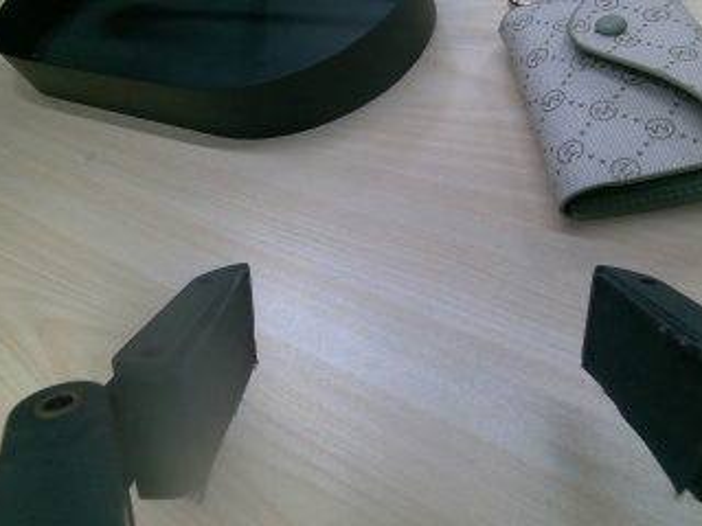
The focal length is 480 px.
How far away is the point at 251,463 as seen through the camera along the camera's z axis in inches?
5.74

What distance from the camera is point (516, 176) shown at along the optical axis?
175 mm

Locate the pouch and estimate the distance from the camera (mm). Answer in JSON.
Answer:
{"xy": [639, 112], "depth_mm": 149}

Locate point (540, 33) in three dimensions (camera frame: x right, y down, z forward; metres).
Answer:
(0.074, -0.089, 0.181)

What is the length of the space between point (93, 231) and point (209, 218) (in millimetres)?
59

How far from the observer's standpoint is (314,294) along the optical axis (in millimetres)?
172

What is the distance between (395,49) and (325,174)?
0.066 meters

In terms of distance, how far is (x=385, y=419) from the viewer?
0.464 ft

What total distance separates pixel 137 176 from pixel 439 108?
0.483 feet

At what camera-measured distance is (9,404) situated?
7.21 inches

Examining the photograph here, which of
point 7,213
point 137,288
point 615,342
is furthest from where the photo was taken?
point 7,213

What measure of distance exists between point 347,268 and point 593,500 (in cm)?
10.3

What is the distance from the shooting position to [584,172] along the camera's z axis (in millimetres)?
145

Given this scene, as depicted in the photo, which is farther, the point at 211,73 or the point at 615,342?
the point at 211,73

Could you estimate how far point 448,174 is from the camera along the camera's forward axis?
7.23 inches

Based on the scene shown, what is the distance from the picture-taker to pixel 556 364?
0.136 m

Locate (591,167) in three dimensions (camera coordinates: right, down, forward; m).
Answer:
(0.076, -0.030, 0.145)

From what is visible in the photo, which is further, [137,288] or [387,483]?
[137,288]
